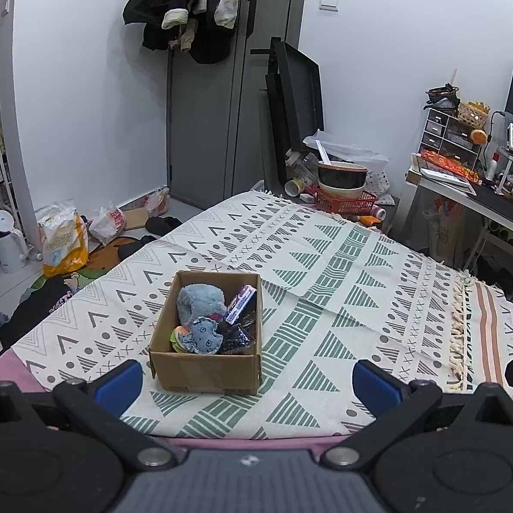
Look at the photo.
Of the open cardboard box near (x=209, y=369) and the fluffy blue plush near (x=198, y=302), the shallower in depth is the open cardboard box.
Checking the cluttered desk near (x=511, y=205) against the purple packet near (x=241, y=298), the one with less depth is the purple packet.
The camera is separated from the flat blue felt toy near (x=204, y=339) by 48.7cm.
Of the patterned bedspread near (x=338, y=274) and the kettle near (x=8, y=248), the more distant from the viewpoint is the kettle.
